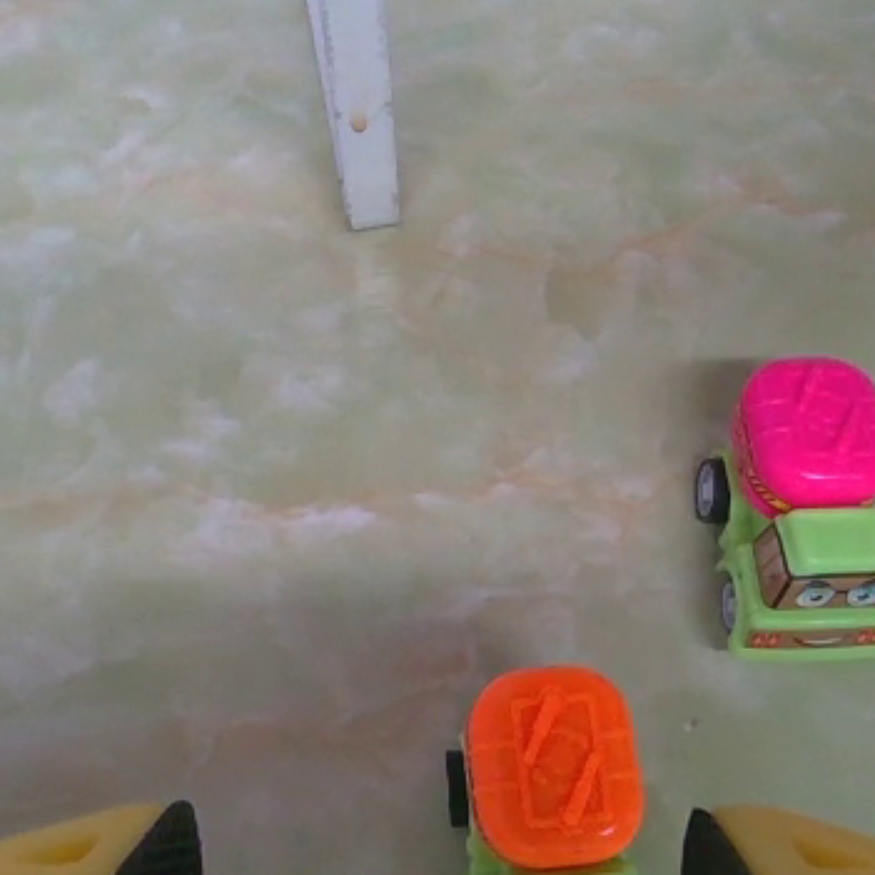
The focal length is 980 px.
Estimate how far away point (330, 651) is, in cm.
18.7
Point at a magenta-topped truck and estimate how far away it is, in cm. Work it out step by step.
Pixel: (808, 502)
Edges: (794, 360), (800, 659)
Apparent span = sqrt((800 - 794)^2 + (659 - 360)^2) = 299 px
Actual span ≈ 5.4 cm
Depth = focal length * actual span / apparent span = 980 * 5.4 / 299 = 17.7 cm
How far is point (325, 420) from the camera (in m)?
0.207
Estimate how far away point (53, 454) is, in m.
0.203
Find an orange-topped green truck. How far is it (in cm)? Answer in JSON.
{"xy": [554, 826], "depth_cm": 14.1}
